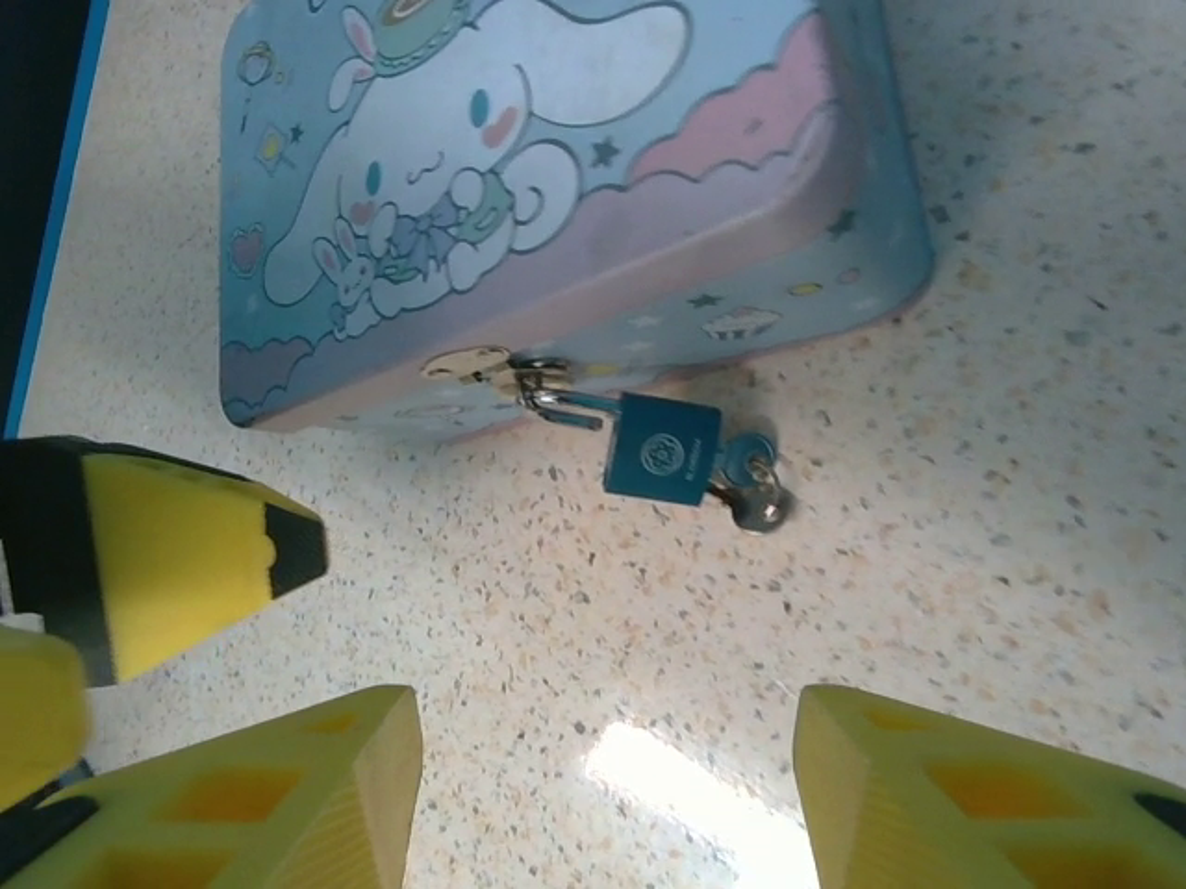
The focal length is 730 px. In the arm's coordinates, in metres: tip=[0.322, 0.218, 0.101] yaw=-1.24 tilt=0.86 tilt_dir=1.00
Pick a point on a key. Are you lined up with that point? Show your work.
Key: at (753, 486)
Where the gripper would land if it went straight down: (838, 657)
Error right in the picture: about -0.018 m
Error up in the picture: about 0.041 m
Picture right, in the arm's axes = (cos(yaw), sin(yaw)) = (cos(-1.24), sin(-1.24)) = (0.325, -0.946)
Picture up, in the arm's axes = (-sin(yaw), cos(yaw)) = (0.946, 0.325)
Move = error right * picture right + error up * picture up = -0.018 * (0.325, -0.946) + 0.041 * (0.946, 0.325) = (0.033, 0.030) m
Target = tip + move = (0.322, 0.218) + (0.033, 0.030) = (0.355, 0.248) m
Distance to move = sqrt(0.033^2 + 0.030^2) = 0.045 m
Lined up (within 0.02 m)? 0.045 >= 0.02, so no
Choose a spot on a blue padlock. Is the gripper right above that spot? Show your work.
Blue padlock: at (660, 447)
Where the gripper would land if it went straight down: (838, 657)
Error right in the picture: about -0.030 m
Error up in the picture: about 0.048 m
Picture right, in the arm's axes = (cos(yaw), sin(yaw)) = (cos(-1.24), sin(-1.24)) = (0.325, -0.946)
Picture up, in the arm's axes = (-sin(yaw), cos(yaw)) = (0.946, 0.325)
Move = error right * picture right + error up * picture up = -0.030 * (0.325, -0.946) + 0.048 * (0.946, 0.325) = (0.036, 0.044) m
Target = tip + move = (0.322, 0.218) + (0.036, 0.044) = (0.358, 0.262) m
Distance to move = sqrt(0.036^2 + 0.044^2) = 0.057 m
Lined up (within 0.02 m)? 0.057 >= 0.02, so no
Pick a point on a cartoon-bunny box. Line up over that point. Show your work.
Cartoon-bunny box: at (558, 165)
Where the gripper would land if it went straight down: (838, 657)
Error right in the picture: about -0.019 m
Error up in the picture: about 0.092 m
Picture right, in the arm's axes = (cos(yaw), sin(yaw)) = (cos(-1.24), sin(-1.24)) = (0.325, -0.946)
Picture up, in the arm's axes = (-sin(yaw), cos(yaw)) = (0.946, 0.325)
Move = error right * picture right + error up * picture up = -0.019 * (0.325, -0.946) + 0.092 * (0.946, 0.325) = (0.081, 0.048) m
Target = tip + move = (0.322, 0.218) + (0.081, 0.048) = (0.403, 0.266) m
Distance to move = sqrt(0.081^2 + 0.048^2) = 0.094 m
Lined up already (within 0.02 m)? 0.094 >= 0.02, so no
